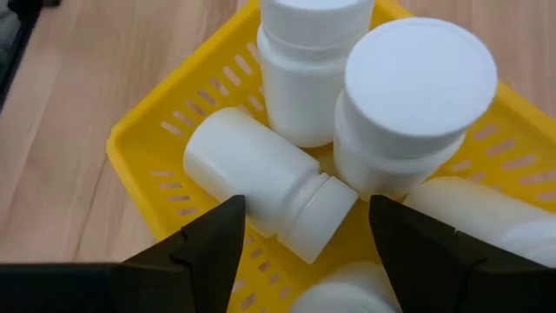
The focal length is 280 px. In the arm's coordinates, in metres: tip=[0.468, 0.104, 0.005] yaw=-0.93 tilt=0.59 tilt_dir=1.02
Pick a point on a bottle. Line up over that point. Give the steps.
Bottle: pixel (311, 29)
Spot straight below the gripper: (307, 206)
Error right in the picture ≈ 0.008 m
Error up in the picture ≈ 0.054 m
Picture right, in the arm's axes = (cos(yaw), sin(yaw)) = (cos(-0.93), sin(-0.93)) = (0.598, -0.802)
Picture up, in the arm's axes = (-sin(yaw), cos(yaw)) = (0.802, 0.598)
Move = error right × picture right + error up × picture up = 0.008 × (0.598, -0.802) + 0.054 × (0.802, 0.598) = (0.048, 0.026) m
New position = tip + move = (0.468, 0.104) + (0.048, 0.026) = (0.516, 0.130) m
Distance to move = √(0.048² + 0.026²) = 0.055 m
Lined up to begin with (within 0.02 m)? 0.055 ≥ 0.02, so no
